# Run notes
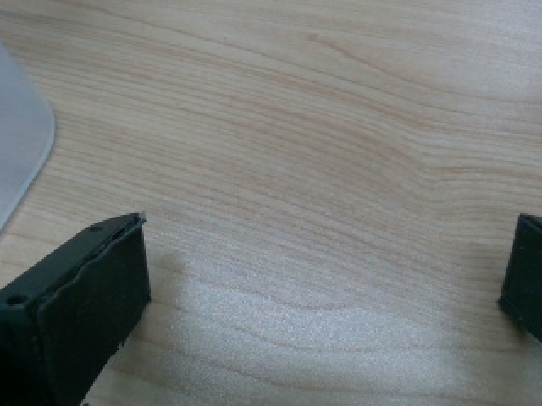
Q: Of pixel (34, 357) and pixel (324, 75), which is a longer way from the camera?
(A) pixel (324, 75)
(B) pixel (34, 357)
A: (A) pixel (324, 75)
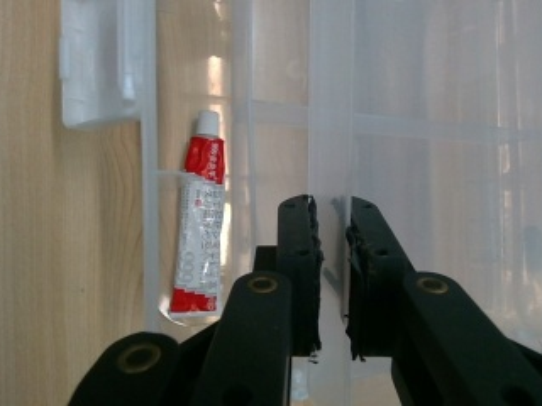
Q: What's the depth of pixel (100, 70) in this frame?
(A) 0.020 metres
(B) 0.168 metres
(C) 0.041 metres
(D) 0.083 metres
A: (B) 0.168 metres
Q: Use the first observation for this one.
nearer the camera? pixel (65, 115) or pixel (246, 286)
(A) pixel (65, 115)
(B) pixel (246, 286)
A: (B) pixel (246, 286)
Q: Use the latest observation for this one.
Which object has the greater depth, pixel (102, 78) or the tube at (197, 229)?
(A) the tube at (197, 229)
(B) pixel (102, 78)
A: (A) the tube at (197, 229)
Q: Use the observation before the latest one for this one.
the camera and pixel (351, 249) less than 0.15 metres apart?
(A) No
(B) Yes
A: (B) Yes
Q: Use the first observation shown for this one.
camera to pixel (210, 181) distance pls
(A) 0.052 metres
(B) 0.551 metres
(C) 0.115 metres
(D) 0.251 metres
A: (C) 0.115 metres
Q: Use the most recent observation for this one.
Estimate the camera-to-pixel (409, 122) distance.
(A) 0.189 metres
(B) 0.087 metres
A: (A) 0.189 metres
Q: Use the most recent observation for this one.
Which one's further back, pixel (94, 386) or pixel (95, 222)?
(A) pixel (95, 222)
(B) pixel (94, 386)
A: (A) pixel (95, 222)
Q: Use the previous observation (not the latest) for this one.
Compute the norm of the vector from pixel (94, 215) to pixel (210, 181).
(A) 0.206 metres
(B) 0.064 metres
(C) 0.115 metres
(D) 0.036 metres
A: (D) 0.036 metres
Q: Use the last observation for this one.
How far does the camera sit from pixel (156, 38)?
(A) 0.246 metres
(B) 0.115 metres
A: (A) 0.246 metres
